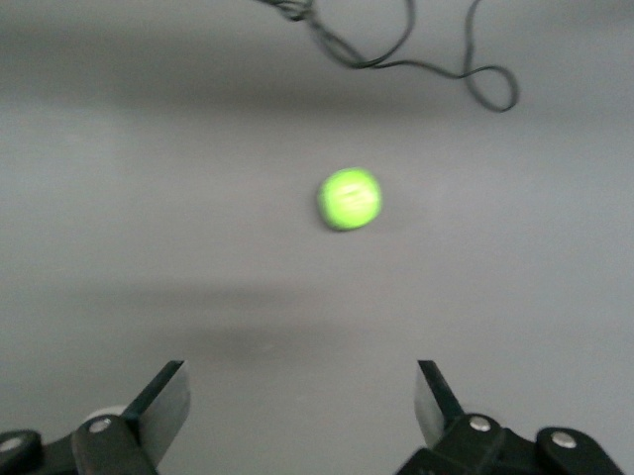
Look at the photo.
Operator: how much deeper in the frame is the surface at (364, 249) than the apple located at (350, 197)
Use m. Digits only.
Robot: 0.081
Operator: What distance is the surface at (569, 290) from the camera at (m)? Digits only.
Robot: 0.529
Operator: Compare the depth of the surface at (354, 210) and the surface at (179, 332). Which is farther?
Robot: surface at (179, 332)
